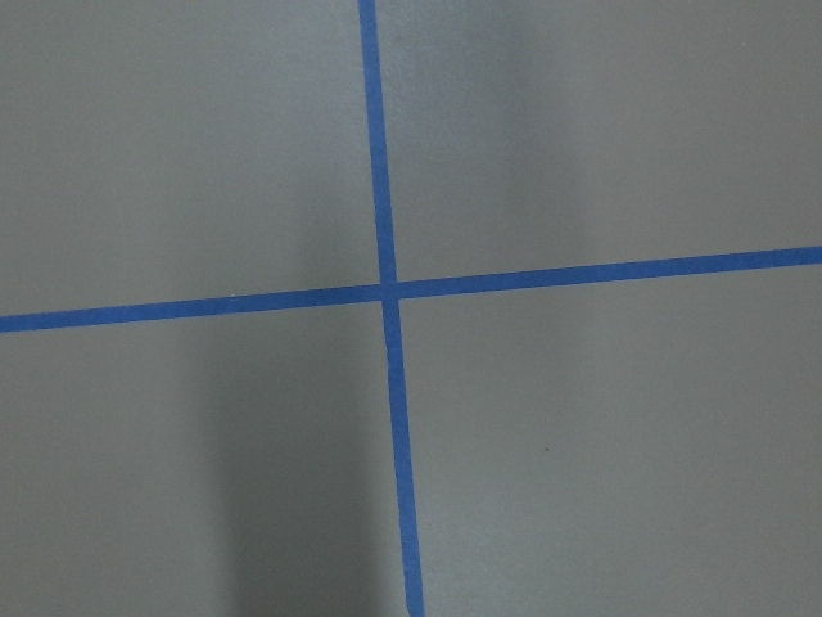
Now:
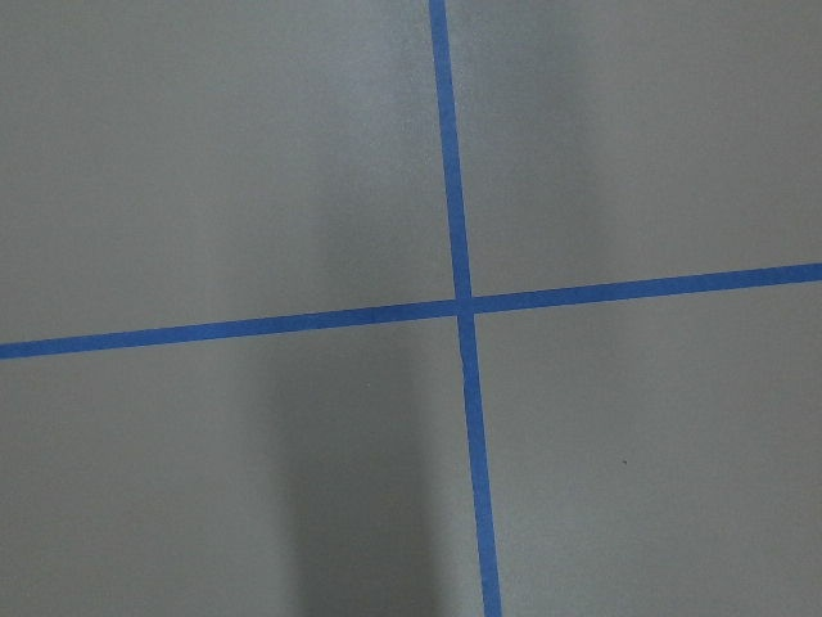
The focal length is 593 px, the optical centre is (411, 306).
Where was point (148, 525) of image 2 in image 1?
[58, 517]
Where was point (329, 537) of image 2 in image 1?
[248, 528]
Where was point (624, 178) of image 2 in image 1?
[551, 163]
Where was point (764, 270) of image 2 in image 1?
[687, 258]
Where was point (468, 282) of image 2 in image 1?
[392, 266]
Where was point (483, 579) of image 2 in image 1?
[404, 568]
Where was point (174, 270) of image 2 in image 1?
[87, 251]
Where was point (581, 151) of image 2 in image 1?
[508, 135]
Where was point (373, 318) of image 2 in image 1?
[295, 302]
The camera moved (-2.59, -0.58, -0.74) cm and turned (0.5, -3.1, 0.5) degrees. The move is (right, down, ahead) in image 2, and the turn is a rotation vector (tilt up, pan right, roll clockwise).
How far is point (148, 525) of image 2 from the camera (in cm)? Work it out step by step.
Match in image 1: (58, 517)
Lens distortion: small
Without the rotation = (58, 517) rotated by (-0.5, 3.1, -0.5) degrees = (101, 519)
Disparity in x = 101 - 148 = -47 px
Pixels from centre = 101 - 411 = -310 px
Depth = (focal length * move right - pixels from centre * move ahead) / disparity = (593 * (-2.59) - (-310) * (-0.74)) / (-47) = (-1535.87 - 229.4) / (-47) = -1765.27 / (-47) = 37.6 cm
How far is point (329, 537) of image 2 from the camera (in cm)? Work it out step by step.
Match in image 1: (248, 528)
Lens distortion: small
Without the rotation = (248, 528) rotated by (-0.5, 3.1, -0.5) degrees = (283, 532)
Disparity in x = 283 - 329 = -46 px
Pixels from centre = 283 - 411 = -128 px
Depth = (focal length * move right - pixels from centre * move ahead) / disparity = (593 * (-2.59) - (-128) * (-0.74)) / (-46) = (-1535.87 - 94.72) / (-46) = -1630.59 / (-46) = 35.4 cm
